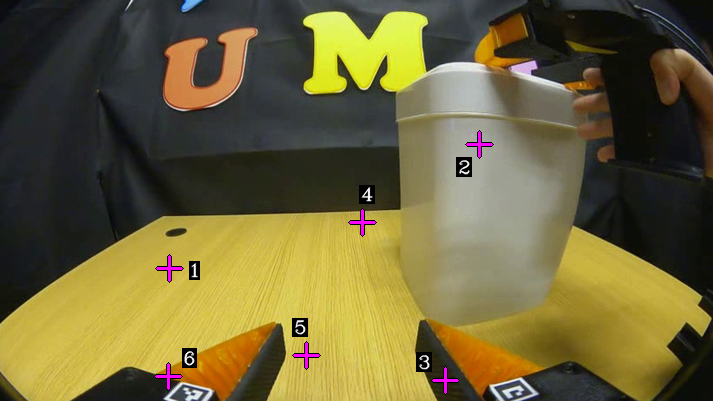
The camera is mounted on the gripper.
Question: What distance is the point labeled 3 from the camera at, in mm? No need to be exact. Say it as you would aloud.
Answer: Ninety millimetres

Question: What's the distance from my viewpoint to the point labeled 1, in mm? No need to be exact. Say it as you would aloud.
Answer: Three hundred forty-five millimetres

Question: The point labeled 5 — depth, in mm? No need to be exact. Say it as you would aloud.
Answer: Two hundred eight millimetres

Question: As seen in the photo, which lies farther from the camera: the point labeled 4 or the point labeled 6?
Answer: The point labeled 4

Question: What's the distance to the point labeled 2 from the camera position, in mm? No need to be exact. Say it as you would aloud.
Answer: One hundred ninety-four millimetres

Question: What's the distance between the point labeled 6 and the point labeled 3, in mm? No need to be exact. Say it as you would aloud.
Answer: One hundred fifteen millimetres

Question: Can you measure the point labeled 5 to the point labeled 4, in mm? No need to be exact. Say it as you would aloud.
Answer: Three hundred ninety-four millimetres

